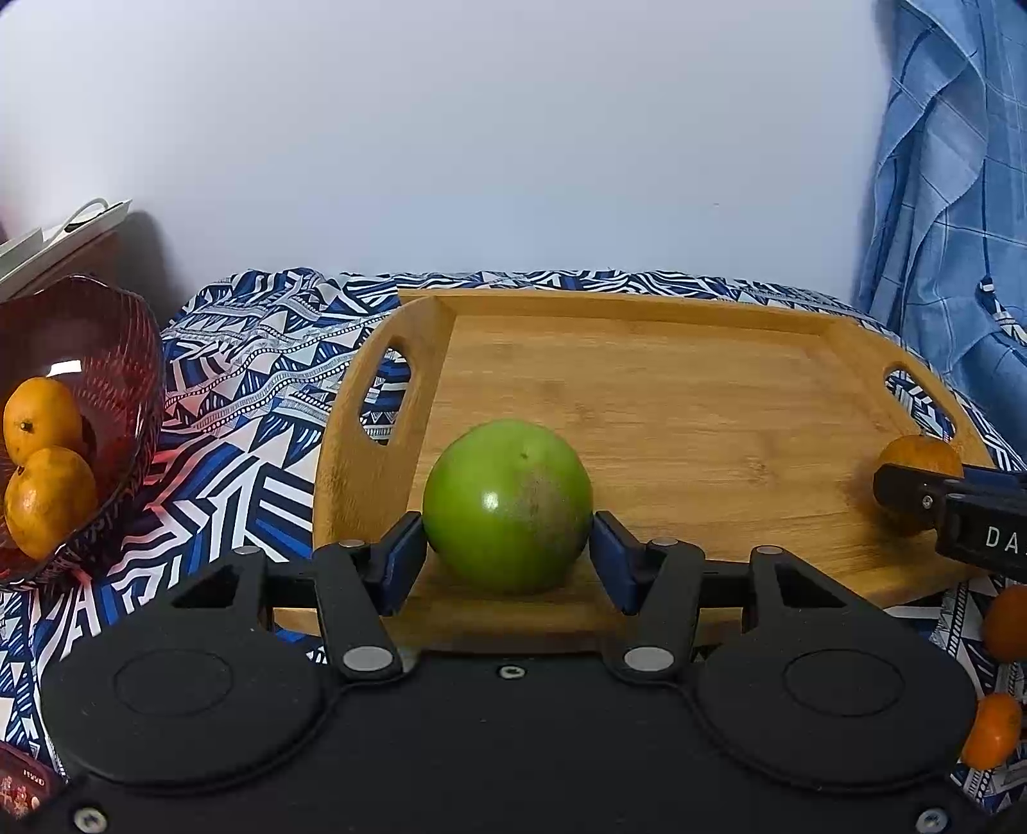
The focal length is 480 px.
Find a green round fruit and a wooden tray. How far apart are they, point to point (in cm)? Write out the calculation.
Green round fruit: pixel (506, 500), depth ≈ 12.8 cm
Wooden tray: pixel (642, 385), depth ≈ 27.0 cm
Gap in the image plane ≈ 8.5 cm
Depth gap = 27.0 - 12.8 = 14.2 cm
Straight-line distance = √(gap in the image plane² + depth gap²) = √(8.5² + 14.2²) = 16.5 cm
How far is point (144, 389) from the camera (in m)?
0.215
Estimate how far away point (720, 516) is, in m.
0.191
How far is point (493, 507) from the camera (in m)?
0.128
